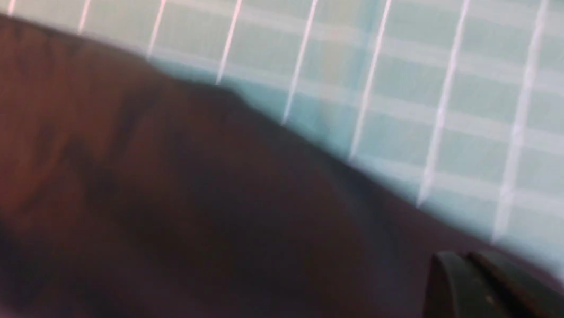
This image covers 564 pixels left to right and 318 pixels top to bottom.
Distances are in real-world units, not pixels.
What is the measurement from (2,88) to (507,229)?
31.3 centimetres

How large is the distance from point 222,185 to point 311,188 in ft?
0.173

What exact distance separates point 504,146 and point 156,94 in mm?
210

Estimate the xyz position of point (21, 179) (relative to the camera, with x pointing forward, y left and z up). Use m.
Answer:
(0.295, 0.157, -0.013)

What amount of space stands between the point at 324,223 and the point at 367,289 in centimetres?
4.4

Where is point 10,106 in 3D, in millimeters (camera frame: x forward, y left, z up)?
(297, 165, 32)

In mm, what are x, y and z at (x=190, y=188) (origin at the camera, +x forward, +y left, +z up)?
(287, 54, -18)

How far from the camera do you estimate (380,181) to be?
28.1 centimetres

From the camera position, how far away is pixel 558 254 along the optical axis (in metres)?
0.271

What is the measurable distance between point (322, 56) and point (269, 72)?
33 millimetres

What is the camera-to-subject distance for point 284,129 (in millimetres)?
285

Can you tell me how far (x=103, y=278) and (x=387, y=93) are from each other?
0.656 ft

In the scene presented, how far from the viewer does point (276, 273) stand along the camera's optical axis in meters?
0.278

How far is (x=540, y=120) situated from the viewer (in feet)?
0.929

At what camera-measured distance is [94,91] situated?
0.967 feet

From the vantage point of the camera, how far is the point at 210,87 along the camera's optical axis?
0.289 meters

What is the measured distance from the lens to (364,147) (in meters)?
0.282

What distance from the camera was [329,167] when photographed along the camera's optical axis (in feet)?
0.924
